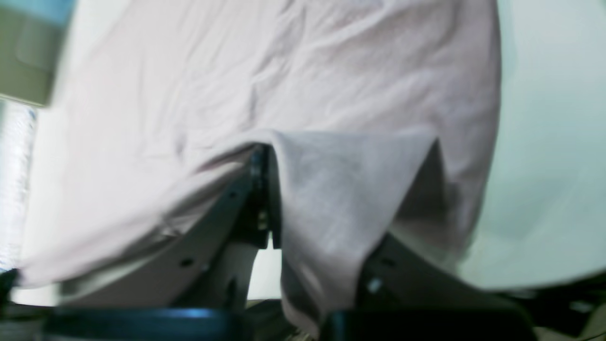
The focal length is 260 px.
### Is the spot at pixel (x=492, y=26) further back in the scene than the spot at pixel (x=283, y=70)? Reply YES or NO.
NO.

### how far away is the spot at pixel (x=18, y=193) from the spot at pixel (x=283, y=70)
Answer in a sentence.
Measured point to point, the spot at pixel (x=283, y=70) and the spot at pixel (x=18, y=193) are 28.6 inches apart.

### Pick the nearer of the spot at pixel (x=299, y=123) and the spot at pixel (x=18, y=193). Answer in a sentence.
Of the two, the spot at pixel (x=299, y=123) and the spot at pixel (x=18, y=193), the one nearest the camera is the spot at pixel (x=299, y=123).

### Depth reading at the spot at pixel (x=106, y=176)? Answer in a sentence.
The camera depth at the spot at pixel (x=106, y=176) is 14.8 inches.

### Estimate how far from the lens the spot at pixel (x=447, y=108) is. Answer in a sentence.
The camera is separated from the spot at pixel (x=447, y=108) by 6.2 inches.

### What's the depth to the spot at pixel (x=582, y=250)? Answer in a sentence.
Along the camera's viewing axis, the spot at pixel (x=582, y=250) is 5.1 inches out.

